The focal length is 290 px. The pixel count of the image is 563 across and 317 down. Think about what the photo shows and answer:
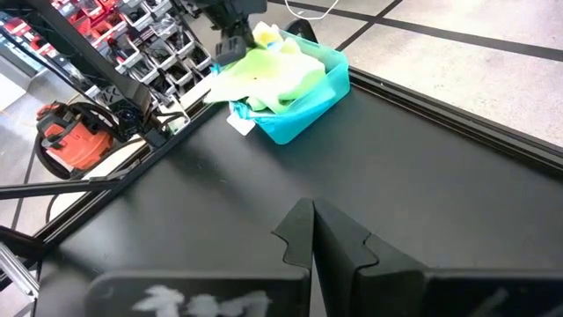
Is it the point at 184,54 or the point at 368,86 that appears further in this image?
the point at 184,54

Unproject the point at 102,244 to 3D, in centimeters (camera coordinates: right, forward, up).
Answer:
(-36.1, 56.4, -16.8)

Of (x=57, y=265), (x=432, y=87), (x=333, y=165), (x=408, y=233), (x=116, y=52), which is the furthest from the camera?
(x=116, y=52)

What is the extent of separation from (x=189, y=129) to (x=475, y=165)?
557 mm

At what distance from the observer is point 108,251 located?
543mm

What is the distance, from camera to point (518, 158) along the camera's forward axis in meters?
0.33

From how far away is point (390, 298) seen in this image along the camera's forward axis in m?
0.04

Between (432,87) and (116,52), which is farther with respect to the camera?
(116,52)

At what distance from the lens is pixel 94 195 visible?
65.4 centimetres

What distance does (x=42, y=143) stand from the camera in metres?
2.46

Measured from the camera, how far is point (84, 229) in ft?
2.05

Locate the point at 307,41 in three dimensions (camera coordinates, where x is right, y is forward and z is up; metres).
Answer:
(0.046, 0.535, 0.222)

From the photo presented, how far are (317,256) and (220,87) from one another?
0.50 meters

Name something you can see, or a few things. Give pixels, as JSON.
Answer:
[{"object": "white tag", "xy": [239, 123]}]

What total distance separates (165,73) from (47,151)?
1.46 metres

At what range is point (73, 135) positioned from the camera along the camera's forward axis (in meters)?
2.39

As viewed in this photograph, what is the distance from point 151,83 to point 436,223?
214.5 centimetres

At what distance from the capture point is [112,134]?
2.58 meters
